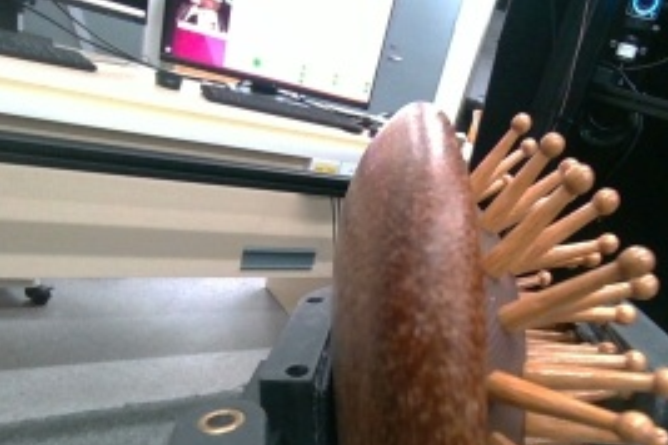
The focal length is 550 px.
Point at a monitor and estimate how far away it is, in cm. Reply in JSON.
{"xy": [298, 43], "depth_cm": 153.6}
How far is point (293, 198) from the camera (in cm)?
140.8
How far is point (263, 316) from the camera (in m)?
1.920
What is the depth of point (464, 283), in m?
0.068
